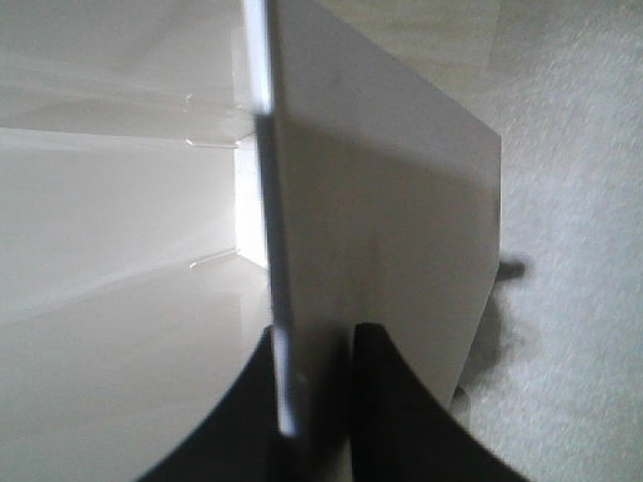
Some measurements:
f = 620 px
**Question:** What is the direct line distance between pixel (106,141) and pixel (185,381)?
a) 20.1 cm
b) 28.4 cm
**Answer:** b)

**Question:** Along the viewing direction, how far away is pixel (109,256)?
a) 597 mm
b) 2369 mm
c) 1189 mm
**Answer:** a)

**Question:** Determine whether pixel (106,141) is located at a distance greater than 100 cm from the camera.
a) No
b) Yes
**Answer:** a)

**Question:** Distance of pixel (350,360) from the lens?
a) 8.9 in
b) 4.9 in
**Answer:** b)

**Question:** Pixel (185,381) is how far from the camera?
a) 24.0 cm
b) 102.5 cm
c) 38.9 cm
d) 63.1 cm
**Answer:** c)

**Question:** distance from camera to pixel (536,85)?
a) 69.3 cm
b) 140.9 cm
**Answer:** a)

